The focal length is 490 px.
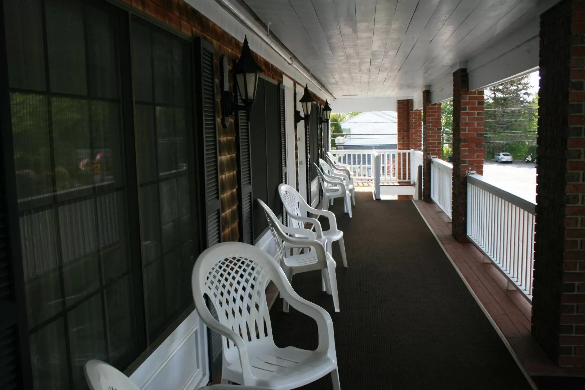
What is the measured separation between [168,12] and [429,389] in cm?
232

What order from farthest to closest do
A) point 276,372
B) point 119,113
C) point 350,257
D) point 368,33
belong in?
point 350,257 > point 368,33 > point 276,372 > point 119,113

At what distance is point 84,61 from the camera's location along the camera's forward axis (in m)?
1.52

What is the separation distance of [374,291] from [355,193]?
659 cm

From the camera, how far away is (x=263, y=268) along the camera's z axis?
254 centimetres

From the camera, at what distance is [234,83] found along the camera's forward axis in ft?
11.1

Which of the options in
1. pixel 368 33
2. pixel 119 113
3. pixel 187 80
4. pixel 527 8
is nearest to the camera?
pixel 119 113

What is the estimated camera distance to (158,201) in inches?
84.7

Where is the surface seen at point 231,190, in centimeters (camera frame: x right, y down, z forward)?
(-42, -3, 343)

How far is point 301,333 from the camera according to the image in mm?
3395

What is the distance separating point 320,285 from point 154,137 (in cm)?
276

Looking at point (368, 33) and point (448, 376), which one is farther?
point (368, 33)

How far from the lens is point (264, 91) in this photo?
443cm

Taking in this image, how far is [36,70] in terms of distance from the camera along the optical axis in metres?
1.27

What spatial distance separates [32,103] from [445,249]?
5.04 metres

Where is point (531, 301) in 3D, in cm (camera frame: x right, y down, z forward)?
(164, 73, 339)

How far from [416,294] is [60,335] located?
129 inches

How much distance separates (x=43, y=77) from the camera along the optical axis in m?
1.30

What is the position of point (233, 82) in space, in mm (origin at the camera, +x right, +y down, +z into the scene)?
(-412, -780, 3426)

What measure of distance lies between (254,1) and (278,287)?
1.76 m

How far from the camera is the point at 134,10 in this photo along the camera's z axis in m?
1.87

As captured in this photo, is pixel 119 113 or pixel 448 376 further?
pixel 448 376

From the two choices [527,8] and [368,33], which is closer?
[527,8]
